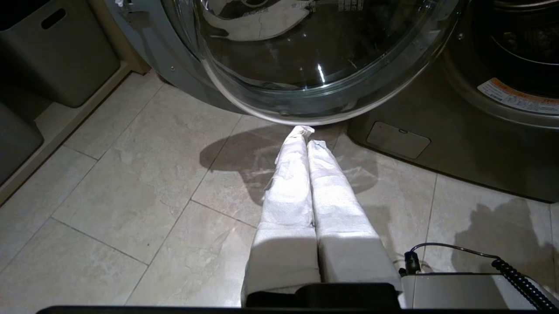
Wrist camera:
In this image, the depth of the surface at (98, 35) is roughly 91 centimeters.
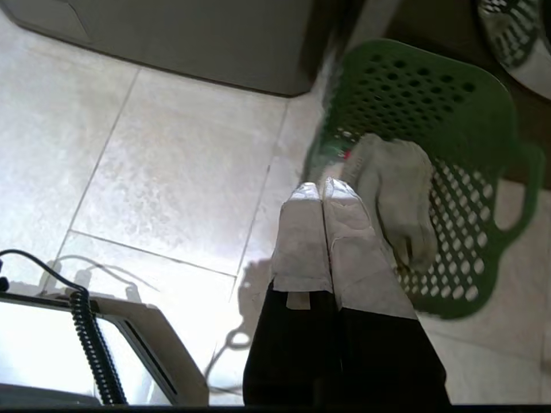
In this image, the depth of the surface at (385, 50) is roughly 57 centimeters.
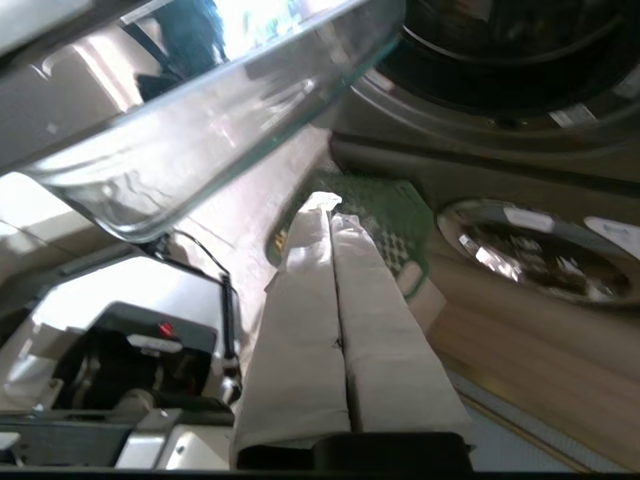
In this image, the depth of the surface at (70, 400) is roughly 76 centimeters.
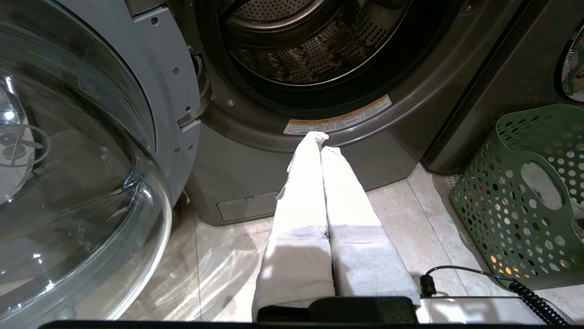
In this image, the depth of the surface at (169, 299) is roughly 76 centimeters.
